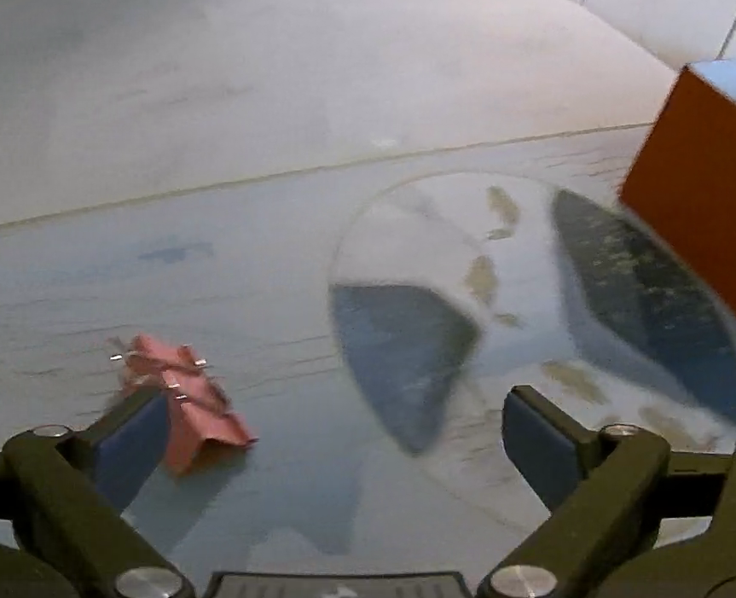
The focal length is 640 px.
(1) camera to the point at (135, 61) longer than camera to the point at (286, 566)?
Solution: yes
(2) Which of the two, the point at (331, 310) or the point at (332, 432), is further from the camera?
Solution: Probably the point at (331, 310).
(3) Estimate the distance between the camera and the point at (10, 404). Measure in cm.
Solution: 21.9 cm.
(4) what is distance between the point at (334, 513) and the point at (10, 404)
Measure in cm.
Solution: It's about 13.2 cm.
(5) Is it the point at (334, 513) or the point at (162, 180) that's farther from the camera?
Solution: It's the point at (162, 180).
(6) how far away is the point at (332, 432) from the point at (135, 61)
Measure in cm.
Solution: Straight line: 29.8 cm.
